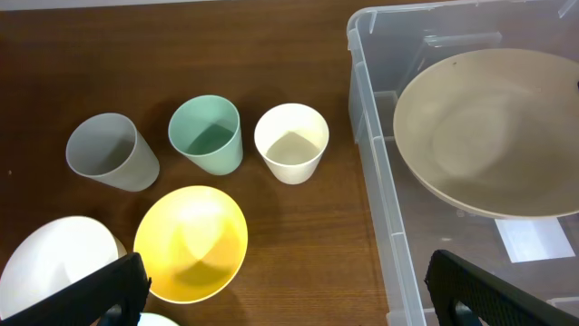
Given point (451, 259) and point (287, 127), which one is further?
point (287, 127)

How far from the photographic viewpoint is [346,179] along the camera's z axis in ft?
1.234

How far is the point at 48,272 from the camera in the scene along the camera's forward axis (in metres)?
0.331

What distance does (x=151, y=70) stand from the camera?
462 mm

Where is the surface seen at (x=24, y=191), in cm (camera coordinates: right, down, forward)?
(-35.1, 3.7, 38.7)

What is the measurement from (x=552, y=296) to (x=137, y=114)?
0.560 metres

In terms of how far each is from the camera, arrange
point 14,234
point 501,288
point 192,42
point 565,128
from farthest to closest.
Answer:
point 192,42 → point 14,234 → point 565,128 → point 501,288

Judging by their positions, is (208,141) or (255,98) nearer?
(208,141)

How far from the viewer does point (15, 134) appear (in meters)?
0.423

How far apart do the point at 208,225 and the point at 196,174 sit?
0.072 m

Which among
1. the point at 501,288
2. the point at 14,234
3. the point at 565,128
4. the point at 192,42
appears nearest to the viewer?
the point at 501,288

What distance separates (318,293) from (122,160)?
29.0cm

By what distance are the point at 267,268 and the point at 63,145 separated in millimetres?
335

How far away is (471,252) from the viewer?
33.4 centimetres

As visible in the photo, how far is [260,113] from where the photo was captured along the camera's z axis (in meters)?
0.421

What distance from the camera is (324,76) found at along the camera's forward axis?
1.457ft

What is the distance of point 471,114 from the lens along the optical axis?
0.349 m

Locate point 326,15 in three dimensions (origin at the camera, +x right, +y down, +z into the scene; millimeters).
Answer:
(62, -248, 496)

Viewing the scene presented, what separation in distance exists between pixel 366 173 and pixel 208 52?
1.030 ft

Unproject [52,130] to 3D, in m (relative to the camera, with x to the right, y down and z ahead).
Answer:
(-0.344, -0.047, 0.424)

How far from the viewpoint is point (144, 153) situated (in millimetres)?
335

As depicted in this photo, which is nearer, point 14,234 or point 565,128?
point 565,128

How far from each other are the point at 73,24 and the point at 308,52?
1.360ft
